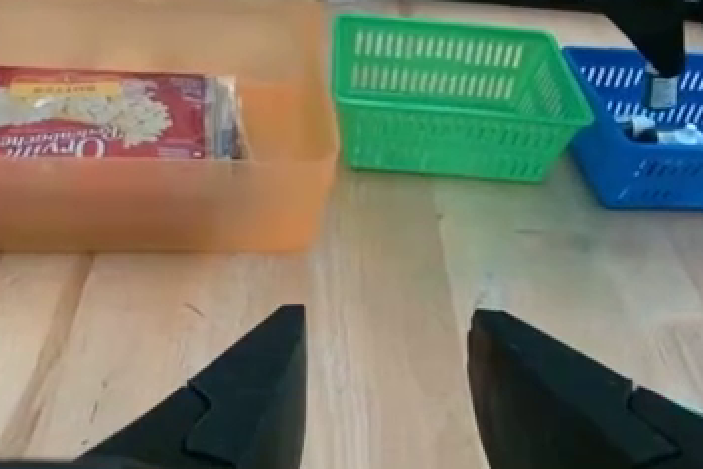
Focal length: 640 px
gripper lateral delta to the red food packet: 156 mm to the left
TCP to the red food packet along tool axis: 257 mm
